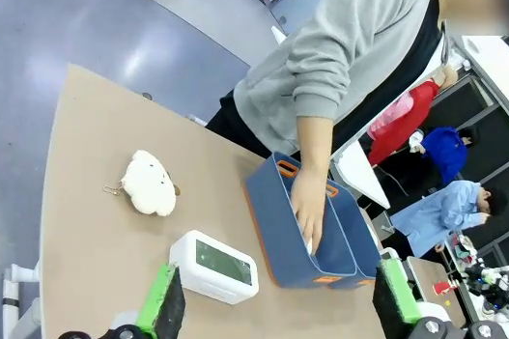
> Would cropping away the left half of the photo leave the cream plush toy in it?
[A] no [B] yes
[A] no
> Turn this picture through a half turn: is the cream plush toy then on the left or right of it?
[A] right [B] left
[A] right
